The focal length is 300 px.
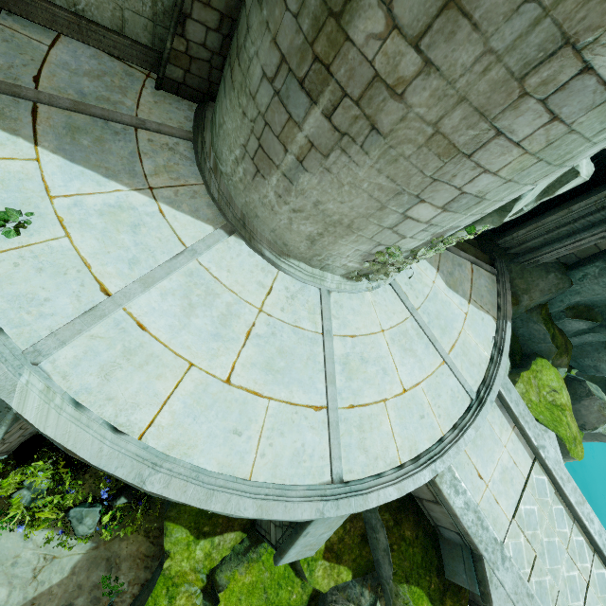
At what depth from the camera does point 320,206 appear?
15.9 ft

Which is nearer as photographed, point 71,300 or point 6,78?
point 71,300

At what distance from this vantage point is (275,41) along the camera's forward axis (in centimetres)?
375

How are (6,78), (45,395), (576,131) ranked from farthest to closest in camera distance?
(6,78) → (45,395) → (576,131)

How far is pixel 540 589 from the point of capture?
698 cm

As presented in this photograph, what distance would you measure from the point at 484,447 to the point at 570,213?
713cm

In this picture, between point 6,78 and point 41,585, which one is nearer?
point 6,78

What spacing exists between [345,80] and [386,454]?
246 inches

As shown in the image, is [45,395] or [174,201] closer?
[45,395]

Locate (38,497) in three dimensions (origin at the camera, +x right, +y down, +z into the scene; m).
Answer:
(-5.07, 3.73, 5.81)

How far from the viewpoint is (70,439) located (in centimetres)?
374

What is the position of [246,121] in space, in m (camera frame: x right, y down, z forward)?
(-0.88, -2.84, 4.74)

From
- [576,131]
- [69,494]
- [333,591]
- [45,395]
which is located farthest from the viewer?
[333,591]

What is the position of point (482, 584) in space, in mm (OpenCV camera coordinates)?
(3683, 5781, 6219)

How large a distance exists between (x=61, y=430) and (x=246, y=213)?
14.4 ft

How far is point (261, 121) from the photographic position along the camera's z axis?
4.48m

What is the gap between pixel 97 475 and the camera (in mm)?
6582

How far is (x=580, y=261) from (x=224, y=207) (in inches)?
416

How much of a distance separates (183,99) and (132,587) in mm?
10150

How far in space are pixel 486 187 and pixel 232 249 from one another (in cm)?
423

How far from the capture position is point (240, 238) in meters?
5.97

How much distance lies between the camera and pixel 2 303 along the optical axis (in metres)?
3.97

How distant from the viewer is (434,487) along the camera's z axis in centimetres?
637
